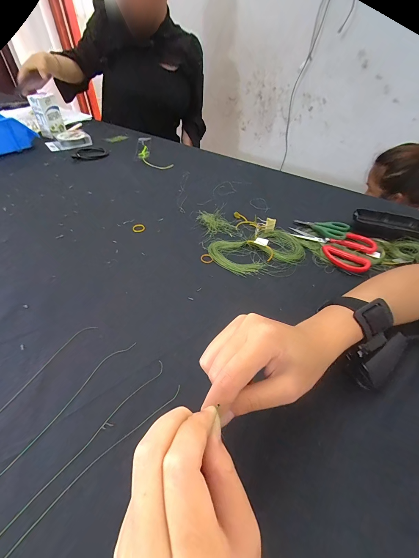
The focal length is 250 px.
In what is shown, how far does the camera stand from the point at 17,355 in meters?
0.270

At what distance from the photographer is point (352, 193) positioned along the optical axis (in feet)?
1.785

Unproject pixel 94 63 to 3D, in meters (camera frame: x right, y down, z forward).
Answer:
(-0.454, -0.853, 0.970)

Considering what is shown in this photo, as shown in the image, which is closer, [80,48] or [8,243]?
[8,243]

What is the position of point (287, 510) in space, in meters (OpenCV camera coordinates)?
(0.078, 0.233, 0.246)

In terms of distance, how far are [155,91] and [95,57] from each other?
24.7 centimetres

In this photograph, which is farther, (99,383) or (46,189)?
(46,189)

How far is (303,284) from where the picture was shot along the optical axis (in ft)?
1.189

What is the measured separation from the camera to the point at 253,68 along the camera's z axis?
1.102m

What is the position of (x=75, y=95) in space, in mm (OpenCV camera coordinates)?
(-564, -770, 1031)

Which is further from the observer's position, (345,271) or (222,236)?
(222,236)

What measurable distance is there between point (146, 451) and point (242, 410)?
0.077m

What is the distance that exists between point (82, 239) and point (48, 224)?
82 mm

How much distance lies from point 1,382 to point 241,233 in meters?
0.379

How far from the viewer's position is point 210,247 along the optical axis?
0.412 metres

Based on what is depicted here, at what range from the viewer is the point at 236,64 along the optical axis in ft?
3.742

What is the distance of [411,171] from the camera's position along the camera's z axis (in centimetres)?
72.7

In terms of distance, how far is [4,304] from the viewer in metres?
0.317

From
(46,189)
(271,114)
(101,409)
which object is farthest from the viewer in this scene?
(271,114)

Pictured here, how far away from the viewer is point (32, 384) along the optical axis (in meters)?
0.249

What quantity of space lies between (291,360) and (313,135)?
1.174 m

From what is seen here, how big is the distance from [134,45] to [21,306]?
1082 mm

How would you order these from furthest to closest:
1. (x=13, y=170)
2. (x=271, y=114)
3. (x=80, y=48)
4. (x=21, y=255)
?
(x=271, y=114) → (x=80, y=48) → (x=13, y=170) → (x=21, y=255)
